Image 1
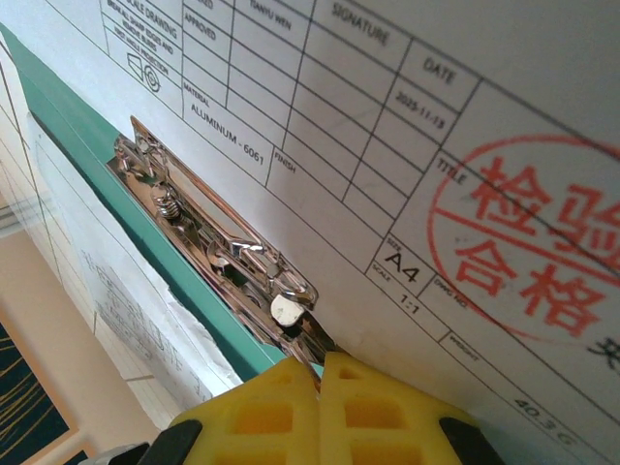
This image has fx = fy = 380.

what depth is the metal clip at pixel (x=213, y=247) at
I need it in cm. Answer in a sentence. The distance between the lens and the metal clip at pixel (x=213, y=247) is 10.8 cm.
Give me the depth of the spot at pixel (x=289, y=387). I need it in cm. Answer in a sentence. Measured from the camera, the spot at pixel (x=289, y=387) is 7.4 cm away.
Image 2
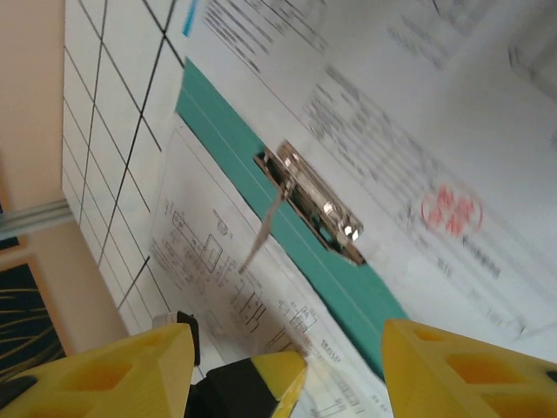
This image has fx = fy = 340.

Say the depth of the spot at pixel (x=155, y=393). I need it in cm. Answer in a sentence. Seen from the camera, the spot at pixel (x=155, y=393) lies at a depth of 6.9 cm.
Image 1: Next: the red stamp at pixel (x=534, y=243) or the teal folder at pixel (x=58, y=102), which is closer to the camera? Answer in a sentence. From the camera's viewpoint, the closer of the red stamp at pixel (x=534, y=243) and the teal folder at pixel (x=58, y=102) is the red stamp.
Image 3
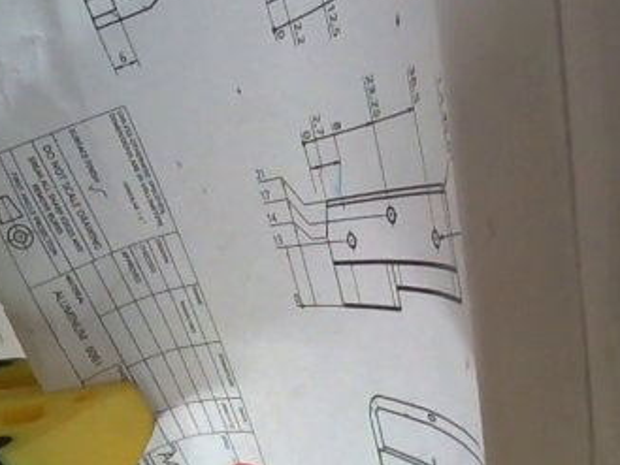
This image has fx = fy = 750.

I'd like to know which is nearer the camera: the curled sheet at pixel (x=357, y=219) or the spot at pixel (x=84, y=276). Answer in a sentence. Between the curled sheet at pixel (x=357, y=219) and the spot at pixel (x=84, y=276), the one more in the foreground is the curled sheet at pixel (x=357, y=219).
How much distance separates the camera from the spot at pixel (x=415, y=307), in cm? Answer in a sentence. The z-distance from the camera to the spot at pixel (x=415, y=307) is 13.0 cm.
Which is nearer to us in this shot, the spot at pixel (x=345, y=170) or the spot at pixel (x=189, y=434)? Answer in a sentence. In the comparison between the spot at pixel (x=345, y=170) and the spot at pixel (x=189, y=434), the closer to the camera is the spot at pixel (x=345, y=170).
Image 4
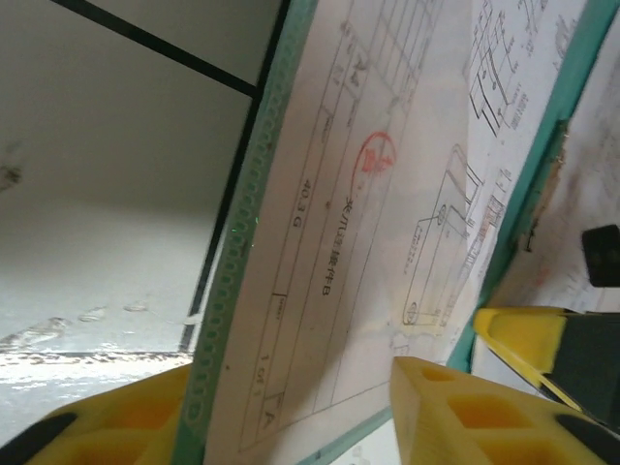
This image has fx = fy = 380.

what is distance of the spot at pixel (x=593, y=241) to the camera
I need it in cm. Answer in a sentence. The depth at the spot at pixel (x=593, y=241) is 27.1 cm.
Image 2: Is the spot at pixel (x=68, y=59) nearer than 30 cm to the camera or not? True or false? False
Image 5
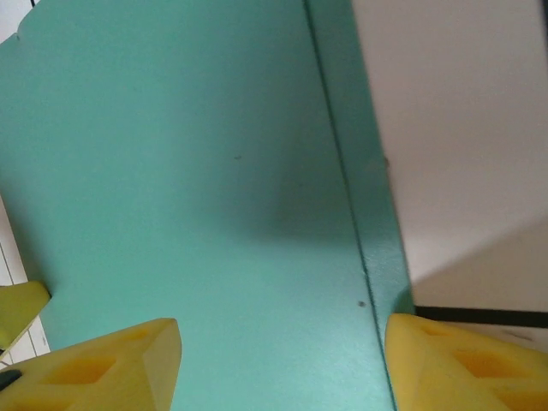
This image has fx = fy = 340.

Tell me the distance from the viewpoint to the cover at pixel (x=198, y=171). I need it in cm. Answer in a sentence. The cover at pixel (x=198, y=171) is at a depth of 12.6 cm.
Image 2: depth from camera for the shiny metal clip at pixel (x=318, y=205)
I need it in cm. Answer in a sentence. From the lens, the shiny metal clip at pixel (x=318, y=205) is about 20.8 cm away.
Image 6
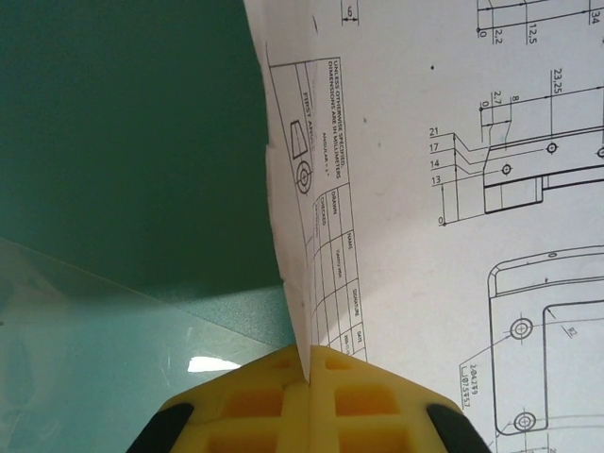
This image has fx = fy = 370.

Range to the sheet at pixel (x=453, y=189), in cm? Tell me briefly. The depth of the sheet at pixel (x=453, y=189) is 11.6 cm.
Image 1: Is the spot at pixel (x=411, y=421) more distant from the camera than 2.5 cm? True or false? True
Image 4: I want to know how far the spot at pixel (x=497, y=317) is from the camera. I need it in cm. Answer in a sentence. The distance between the lens and the spot at pixel (x=497, y=317) is 23.7 cm.
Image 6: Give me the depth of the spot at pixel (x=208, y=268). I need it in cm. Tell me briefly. The depth of the spot at pixel (x=208, y=268) is 11.0 cm.
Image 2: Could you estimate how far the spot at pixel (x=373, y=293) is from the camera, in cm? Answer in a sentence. The distance between the lens and the spot at pixel (x=373, y=293) is 19.6 cm.
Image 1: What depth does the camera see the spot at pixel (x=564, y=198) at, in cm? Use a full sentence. The distance from the camera to the spot at pixel (x=564, y=198) comes out to 3.9 cm.
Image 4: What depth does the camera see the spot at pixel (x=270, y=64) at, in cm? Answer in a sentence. Measured from the camera, the spot at pixel (x=270, y=64) is 13.2 cm away.
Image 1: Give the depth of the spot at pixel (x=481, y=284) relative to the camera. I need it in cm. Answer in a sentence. The camera is separated from the spot at pixel (x=481, y=284) by 5.0 cm.
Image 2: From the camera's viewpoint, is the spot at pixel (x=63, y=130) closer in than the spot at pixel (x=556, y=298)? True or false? False
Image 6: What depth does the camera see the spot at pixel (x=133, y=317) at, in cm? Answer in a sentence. Relative to the camera, the spot at pixel (x=133, y=317) sits at a depth of 11.0 cm.
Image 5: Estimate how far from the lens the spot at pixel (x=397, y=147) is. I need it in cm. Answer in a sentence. The spot at pixel (x=397, y=147) appears at a camera distance of 8.4 cm.
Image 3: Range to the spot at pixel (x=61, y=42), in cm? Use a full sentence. The distance from the camera to the spot at pixel (x=61, y=42) comes out to 17.1 cm.
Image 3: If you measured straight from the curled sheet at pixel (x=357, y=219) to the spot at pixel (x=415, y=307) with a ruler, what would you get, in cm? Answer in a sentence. The straight-line distance between the curled sheet at pixel (x=357, y=219) and the spot at pixel (x=415, y=307) is 2.0 cm.
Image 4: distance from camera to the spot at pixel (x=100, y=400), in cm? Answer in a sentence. The z-distance from the camera to the spot at pixel (x=100, y=400) is 6.9 cm.
